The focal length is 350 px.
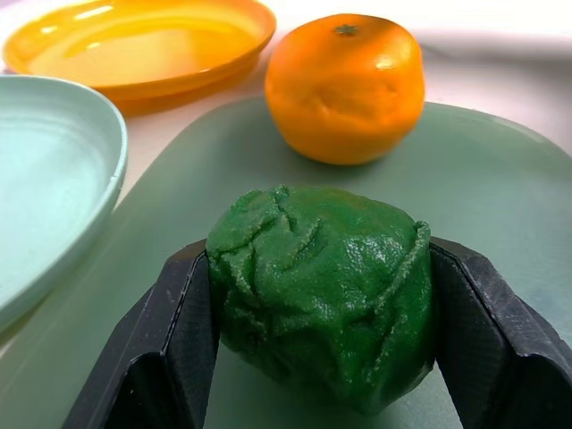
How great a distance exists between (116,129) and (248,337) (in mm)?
132

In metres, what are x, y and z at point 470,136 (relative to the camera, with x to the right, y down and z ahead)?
(0.101, -0.044, 0.193)

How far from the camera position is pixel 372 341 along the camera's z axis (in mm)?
70

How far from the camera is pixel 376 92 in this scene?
14.1 centimetres

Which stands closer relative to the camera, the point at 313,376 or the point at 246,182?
the point at 313,376

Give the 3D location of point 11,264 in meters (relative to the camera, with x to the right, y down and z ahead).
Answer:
(-0.113, 0.020, 0.142)

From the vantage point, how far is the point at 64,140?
19.1 cm

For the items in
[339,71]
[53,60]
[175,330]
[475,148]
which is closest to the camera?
[175,330]

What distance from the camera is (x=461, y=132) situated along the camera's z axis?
0.639 ft

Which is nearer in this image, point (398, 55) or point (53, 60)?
point (398, 55)

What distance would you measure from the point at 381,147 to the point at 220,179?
0.078 m

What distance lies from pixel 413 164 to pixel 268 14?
7.46 inches

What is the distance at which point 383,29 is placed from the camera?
14.8 cm

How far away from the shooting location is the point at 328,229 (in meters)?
0.077

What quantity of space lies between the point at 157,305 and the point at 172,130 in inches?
6.40

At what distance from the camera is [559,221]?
14.7 cm

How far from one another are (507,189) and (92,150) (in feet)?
0.673

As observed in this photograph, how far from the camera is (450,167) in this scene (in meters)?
0.175

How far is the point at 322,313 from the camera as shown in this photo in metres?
0.068

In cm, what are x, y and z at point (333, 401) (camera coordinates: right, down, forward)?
(1.0, 4.0, 7.5)

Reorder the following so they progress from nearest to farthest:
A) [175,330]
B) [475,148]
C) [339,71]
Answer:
[175,330] → [339,71] → [475,148]

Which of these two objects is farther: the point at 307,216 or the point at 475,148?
the point at 475,148

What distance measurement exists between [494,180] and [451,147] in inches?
1.18
